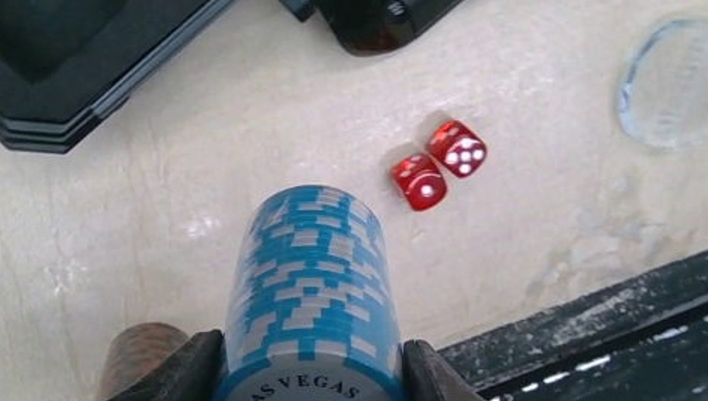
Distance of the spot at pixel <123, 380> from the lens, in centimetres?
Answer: 24.2 centimetres
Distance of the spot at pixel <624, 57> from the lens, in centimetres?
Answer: 28.2 centimetres
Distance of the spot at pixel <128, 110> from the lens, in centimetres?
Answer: 24.4 centimetres
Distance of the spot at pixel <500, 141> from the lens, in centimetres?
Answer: 28.4 centimetres
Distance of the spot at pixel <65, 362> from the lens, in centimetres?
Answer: 27.5 centimetres
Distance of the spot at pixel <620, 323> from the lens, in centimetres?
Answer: 33.8 centimetres
